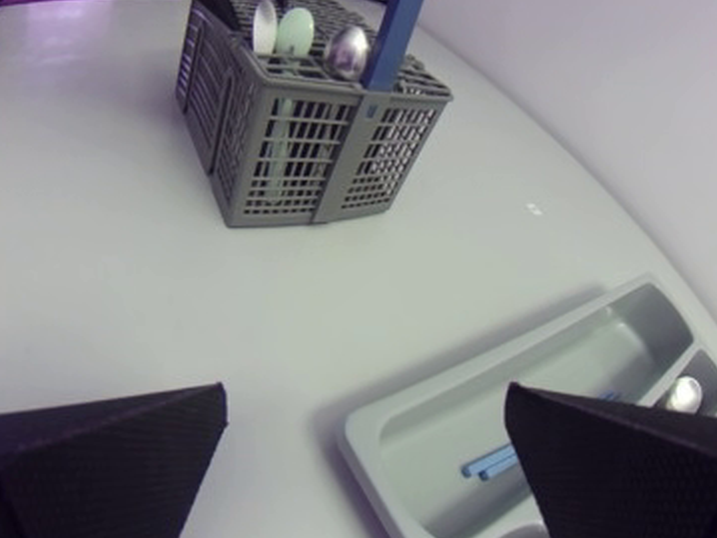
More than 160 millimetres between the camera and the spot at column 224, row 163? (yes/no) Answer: Yes
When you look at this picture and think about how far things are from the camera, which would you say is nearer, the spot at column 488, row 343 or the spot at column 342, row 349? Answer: The spot at column 342, row 349
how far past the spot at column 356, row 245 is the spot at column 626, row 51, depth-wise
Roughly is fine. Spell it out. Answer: Two hundred thirty-seven millimetres
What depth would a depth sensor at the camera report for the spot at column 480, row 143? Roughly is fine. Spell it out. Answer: Five hundred eighty-one millimetres
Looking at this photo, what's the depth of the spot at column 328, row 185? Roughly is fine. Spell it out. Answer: Three hundred eleven millimetres
